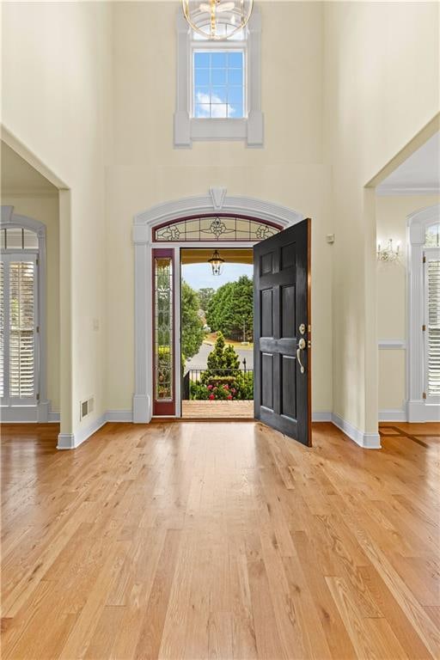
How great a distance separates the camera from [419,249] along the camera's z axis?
597cm

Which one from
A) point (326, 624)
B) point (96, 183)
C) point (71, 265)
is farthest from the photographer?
point (96, 183)

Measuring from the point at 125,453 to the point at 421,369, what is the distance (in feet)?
12.6

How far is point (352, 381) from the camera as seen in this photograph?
516 cm

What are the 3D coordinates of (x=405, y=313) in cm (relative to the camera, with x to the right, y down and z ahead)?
(236, -21, 596)

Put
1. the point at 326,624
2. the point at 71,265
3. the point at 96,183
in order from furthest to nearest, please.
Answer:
the point at 96,183
the point at 71,265
the point at 326,624

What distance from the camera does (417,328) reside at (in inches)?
235

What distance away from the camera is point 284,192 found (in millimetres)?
6051

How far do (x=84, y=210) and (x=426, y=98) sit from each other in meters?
3.55

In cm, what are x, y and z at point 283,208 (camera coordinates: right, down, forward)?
(81, -157, 602)

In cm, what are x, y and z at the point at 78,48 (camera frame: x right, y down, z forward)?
(-151, -300, 497)

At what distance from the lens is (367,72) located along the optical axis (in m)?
4.57

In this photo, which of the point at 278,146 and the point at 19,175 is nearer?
the point at 19,175

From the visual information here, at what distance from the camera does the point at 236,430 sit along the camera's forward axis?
559 centimetres

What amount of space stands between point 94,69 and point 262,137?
2.20m

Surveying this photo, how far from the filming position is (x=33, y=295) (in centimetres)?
599

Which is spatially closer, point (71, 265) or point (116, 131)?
point (71, 265)

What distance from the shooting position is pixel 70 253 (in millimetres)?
4738

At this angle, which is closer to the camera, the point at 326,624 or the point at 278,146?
the point at 326,624

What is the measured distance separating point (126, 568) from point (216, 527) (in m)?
0.67

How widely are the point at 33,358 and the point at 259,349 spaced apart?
9.53 feet

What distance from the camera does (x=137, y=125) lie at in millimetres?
6164

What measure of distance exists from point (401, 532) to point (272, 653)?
1.35 meters
